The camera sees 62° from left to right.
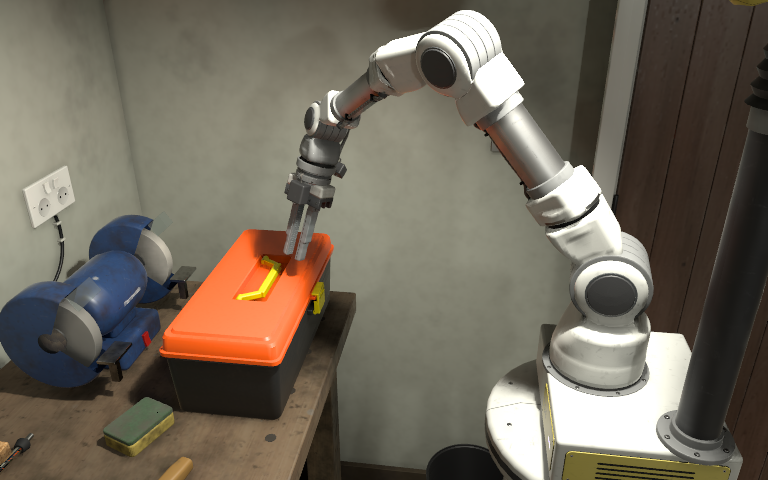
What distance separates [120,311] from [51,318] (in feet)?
0.465

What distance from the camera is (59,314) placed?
1066 mm

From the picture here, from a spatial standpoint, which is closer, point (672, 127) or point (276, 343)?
point (276, 343)

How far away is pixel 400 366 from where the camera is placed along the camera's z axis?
1.857 m

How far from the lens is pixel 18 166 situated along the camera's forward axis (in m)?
1.266

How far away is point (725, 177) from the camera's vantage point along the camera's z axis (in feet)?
4.541

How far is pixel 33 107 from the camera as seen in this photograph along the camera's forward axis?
4.262 feet

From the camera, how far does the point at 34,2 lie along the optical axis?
1.283 m

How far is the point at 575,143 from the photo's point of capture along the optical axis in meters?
1.504

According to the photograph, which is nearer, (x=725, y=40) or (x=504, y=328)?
(x=725, y=40)

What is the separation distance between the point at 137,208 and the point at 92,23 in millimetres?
484

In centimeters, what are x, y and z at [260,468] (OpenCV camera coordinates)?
(-19.1, 35.4, 99.4)

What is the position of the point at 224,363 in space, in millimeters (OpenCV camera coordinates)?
(-257, 199, 1034)

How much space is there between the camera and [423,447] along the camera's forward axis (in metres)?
1.979

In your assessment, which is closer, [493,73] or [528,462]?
[493,73]

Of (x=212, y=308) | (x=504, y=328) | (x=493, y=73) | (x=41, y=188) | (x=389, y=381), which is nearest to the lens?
(x=493, y=73)

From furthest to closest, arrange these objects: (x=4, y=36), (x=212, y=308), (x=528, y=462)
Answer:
(x=4, y=36)
(x=212, y=308)
(x=528, y=462)

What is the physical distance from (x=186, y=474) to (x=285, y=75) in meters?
0.936

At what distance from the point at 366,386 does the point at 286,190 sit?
93.3cm

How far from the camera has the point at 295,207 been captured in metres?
1.151

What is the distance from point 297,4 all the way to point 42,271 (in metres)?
0.804

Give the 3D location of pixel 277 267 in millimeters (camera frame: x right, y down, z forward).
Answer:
(-205, 53, 1235)

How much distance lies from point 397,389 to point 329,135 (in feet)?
3.376
